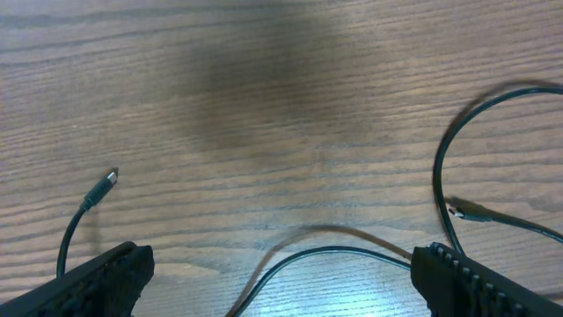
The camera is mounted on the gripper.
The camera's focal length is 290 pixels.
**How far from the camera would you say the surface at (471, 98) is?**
21.8 centimetres

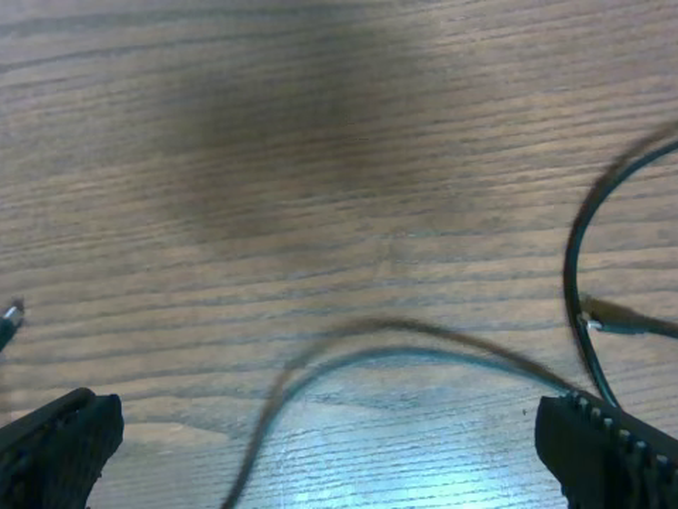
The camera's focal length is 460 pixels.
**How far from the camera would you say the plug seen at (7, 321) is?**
22.2 centimetres

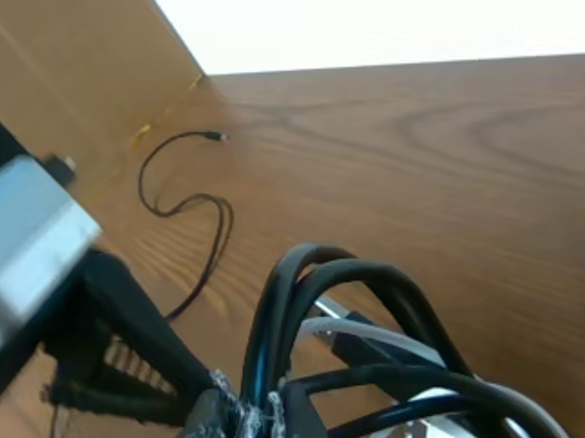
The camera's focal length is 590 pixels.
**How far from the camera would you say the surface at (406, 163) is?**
53.2 centimetres

